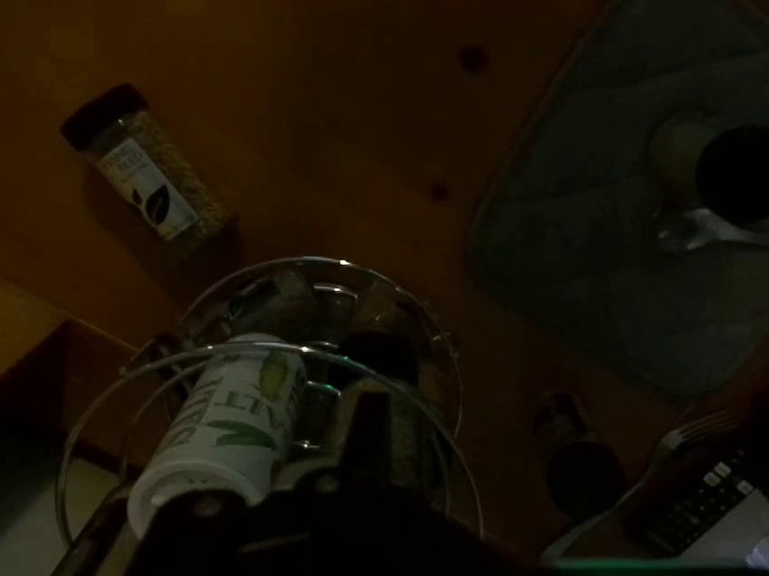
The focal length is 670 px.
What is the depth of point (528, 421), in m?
0.471
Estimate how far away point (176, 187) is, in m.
0.356
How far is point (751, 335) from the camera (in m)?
0.440
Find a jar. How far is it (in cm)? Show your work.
Pixel: (109, 130)
Edges: (122, 196), (173, 146)
Apparent span = √((173 - 122)² + (196 - 146)²) = 71 px
True span ≈ 3.8 cm
Depth = focal length · true span / apparent span = 670 · 3.8 / 71 = 35.9 cm
